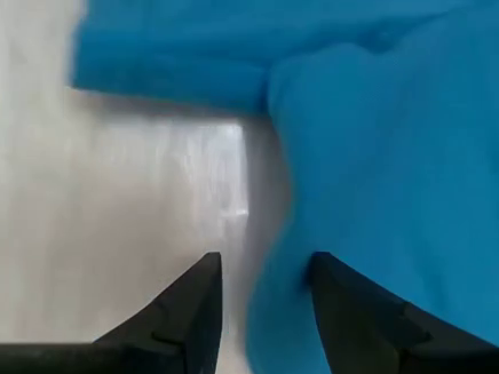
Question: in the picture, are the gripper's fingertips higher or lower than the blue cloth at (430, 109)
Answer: In the picture, the gripper's fingertips appear lower than the blue cloth at (430, 109).

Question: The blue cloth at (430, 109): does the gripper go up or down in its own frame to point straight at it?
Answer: Shift up.

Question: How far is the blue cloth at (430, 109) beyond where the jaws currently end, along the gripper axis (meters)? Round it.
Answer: 0.04 m or so.

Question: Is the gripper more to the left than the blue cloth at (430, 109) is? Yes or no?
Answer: Yes.

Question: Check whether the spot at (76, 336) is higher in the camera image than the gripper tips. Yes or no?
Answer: No.

